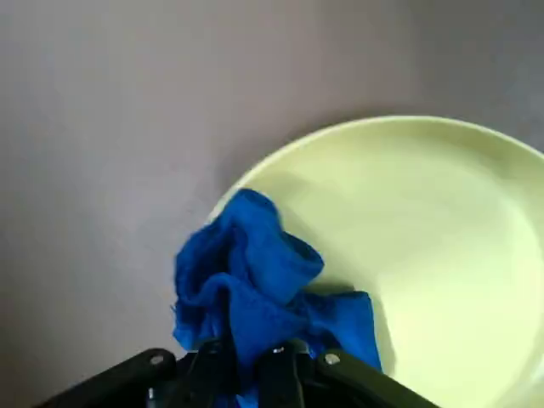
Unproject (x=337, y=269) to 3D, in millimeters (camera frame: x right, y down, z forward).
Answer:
(30, 30, 156)

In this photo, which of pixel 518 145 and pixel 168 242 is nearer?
pixel 518 145

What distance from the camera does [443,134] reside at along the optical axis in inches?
5.28

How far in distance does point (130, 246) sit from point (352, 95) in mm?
130

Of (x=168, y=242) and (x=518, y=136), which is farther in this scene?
(x=168, y=242)

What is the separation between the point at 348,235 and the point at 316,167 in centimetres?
3.5

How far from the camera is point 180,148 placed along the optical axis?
0.153 meters

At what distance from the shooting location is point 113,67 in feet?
0.486

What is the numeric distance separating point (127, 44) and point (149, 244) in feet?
0.308

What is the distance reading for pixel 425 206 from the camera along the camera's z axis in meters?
0.148

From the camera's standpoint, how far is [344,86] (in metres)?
0.140

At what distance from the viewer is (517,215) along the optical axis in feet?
0.475

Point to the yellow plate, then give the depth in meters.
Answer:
(442,256), 0.153 meters

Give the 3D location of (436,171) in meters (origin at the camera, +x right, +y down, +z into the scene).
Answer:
(0.071, -0.015, 0.143)

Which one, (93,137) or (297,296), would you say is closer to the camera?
(297,296)

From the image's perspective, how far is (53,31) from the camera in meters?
0.147

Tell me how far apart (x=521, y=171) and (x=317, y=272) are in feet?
0.320

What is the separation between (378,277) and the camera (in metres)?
0.158
